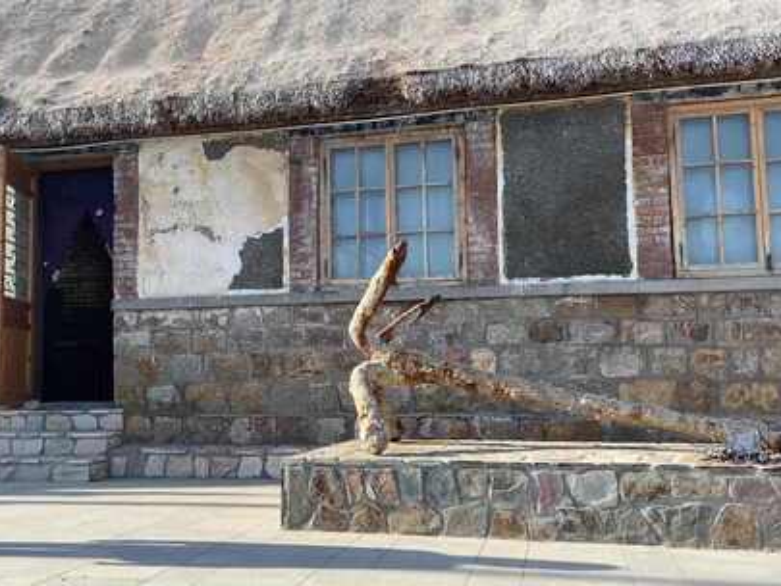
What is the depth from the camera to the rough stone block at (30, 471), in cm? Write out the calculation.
Edges: (15, 472), (50, 472)
Physical size across the line of sight ≈ 28.8 cm
Apparent size = 50 − 15 = 35 px
Focal length ≈ 960 px
Depth = focal length × physical size ÷ apparent size = 960 × 28.8 ÷ 35 = 789.9 cm
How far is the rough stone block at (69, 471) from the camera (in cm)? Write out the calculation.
Edges: (51, 472), (91, 471)
Physical size across the line of sight ≈ 31.8 cm
Apparent size = √((91 − 51)² + (472 − 471)²) = 40 px
Depth = focal length × physical size ÷ apparent size = 960 × 31.8 ÷ 40 = 763.2 cm
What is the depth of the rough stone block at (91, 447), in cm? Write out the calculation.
Edges: (74, 446), (108, 446)
Physical size across the line of sight ≈ 28.1 cm
Apparent size = 108 − 74 = 34 px
Depth = focal length × physical size ÷ apparent size = 960 × 28.1 ÷ 34 = 793.4 cm
